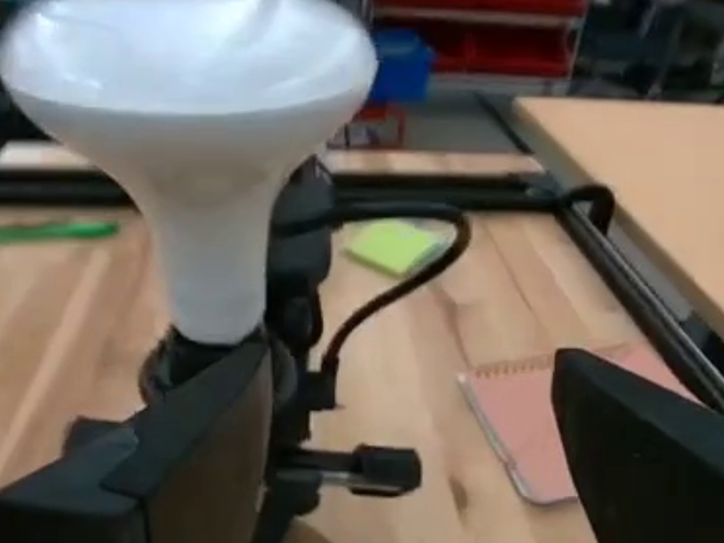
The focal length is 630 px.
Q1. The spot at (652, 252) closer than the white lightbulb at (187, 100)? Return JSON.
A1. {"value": false}

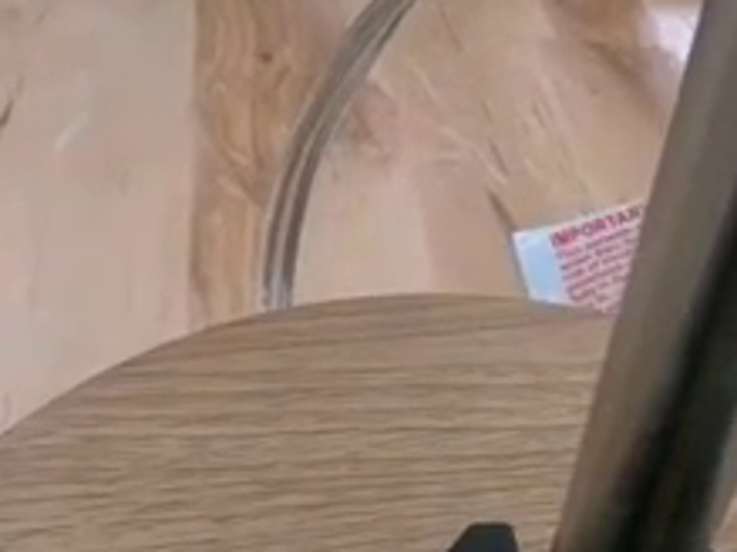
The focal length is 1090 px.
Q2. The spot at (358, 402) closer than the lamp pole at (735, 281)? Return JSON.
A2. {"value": false}

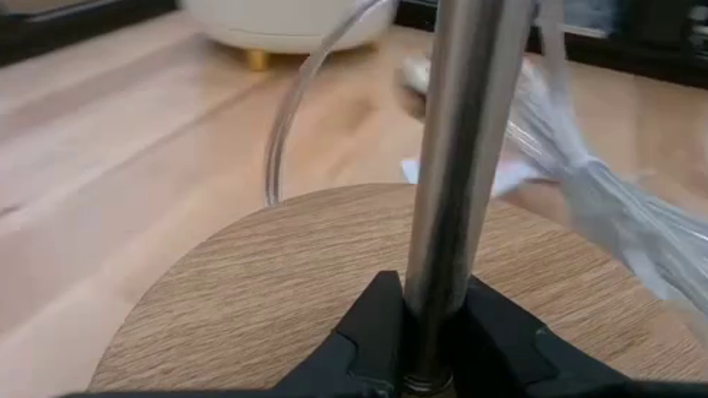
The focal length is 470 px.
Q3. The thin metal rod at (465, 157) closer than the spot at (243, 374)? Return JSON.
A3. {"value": true}

